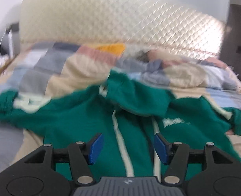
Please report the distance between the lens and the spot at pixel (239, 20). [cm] roughly 102.7 centimeters
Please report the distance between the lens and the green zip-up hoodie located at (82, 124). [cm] roughly 41.1 centimeters
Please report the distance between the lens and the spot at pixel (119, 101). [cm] roughly 46.2 centimeters
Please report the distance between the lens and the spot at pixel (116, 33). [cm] roughly 100.7 centimeters
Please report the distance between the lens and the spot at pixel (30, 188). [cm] roughly 4.7 centimeters
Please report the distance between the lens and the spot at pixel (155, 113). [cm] roughly 44.5 centimeters
